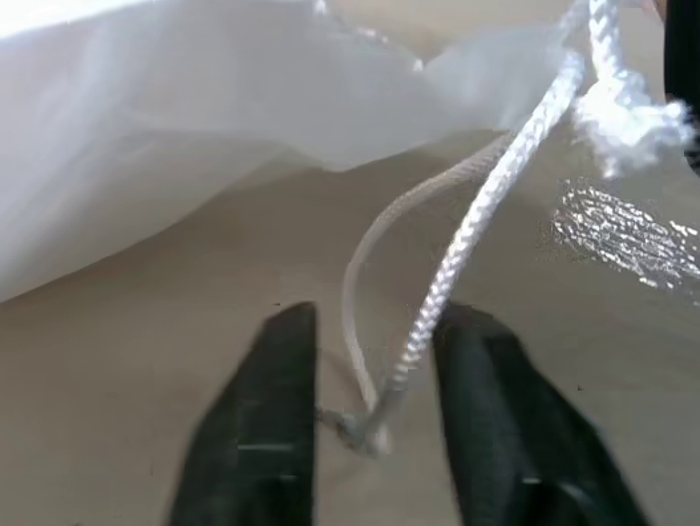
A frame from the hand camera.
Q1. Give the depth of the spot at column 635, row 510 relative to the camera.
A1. The distance from the camera to the spot at column 635, row 510 is 6.2cm.

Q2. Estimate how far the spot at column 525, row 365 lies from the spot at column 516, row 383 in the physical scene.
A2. The spot at column 516, row 383 and the spot at column 525, row 365 are 0.5cm apart.

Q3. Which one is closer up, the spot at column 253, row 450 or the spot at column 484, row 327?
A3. Checking the spot at column 253, row 450 against the spot at column 484, row 327, the one with less depth is the spot at column 253, row 450.

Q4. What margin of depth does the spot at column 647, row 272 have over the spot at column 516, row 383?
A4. Subtracting the depth of the spot at column 516, row 383 from that of the spot at column 647, row 272 gives 11.8cm.

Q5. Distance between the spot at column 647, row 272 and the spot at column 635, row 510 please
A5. Measured point to point, the spot at column 647, row 272 and the spot at column 635, row 510 are 14.9cm apart.

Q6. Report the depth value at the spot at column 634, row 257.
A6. The spot at column 634, row 257 appears at a camera distance of 19.5cm.

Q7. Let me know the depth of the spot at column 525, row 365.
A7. The distance between the lens and the spot at column 525, row 365 is 7.6cm.

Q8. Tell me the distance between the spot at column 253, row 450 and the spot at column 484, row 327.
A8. The Euclidean distance from the spot at column 253, row 450 to the spot at column 484, row 327 measures 4.1cm.

